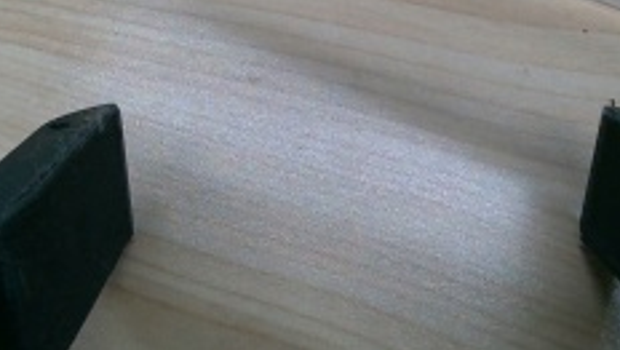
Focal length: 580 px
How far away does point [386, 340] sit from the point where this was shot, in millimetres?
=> 97 millimetres.
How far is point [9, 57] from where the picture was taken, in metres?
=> 0.116 metres.
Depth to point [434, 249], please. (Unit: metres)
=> 0.103 metres.
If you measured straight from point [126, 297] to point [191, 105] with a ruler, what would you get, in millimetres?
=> 37 millimetres.
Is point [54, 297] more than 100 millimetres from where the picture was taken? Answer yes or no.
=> No.
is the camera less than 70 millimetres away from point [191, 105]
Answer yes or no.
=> No.
